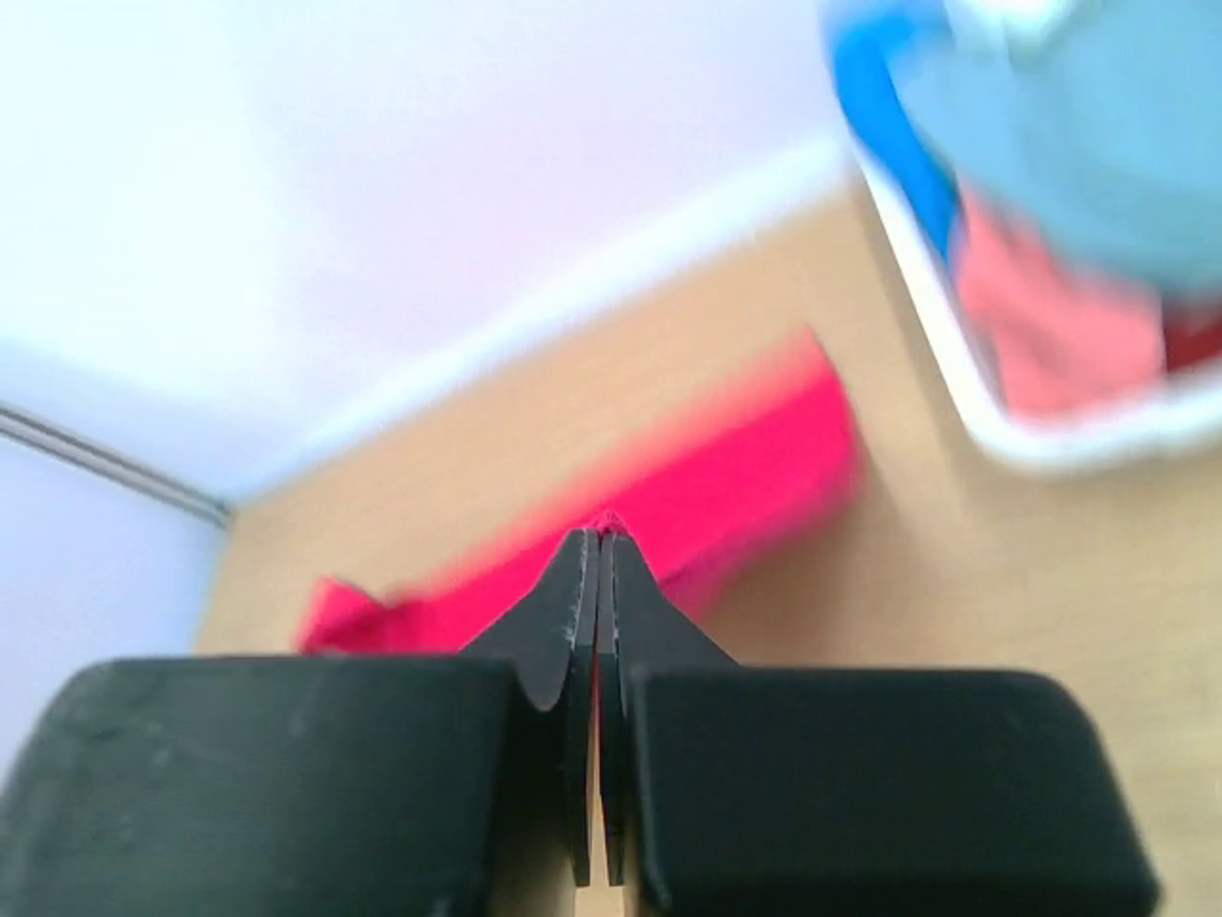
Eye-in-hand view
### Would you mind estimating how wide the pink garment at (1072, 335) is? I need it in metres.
0.057m.

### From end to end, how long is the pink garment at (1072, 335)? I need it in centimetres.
9.0cm.

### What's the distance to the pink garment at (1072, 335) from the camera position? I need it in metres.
0.304m.

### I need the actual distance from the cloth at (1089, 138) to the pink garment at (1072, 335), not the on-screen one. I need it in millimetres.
82mm.

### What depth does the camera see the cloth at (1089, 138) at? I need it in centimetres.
30.5cm.

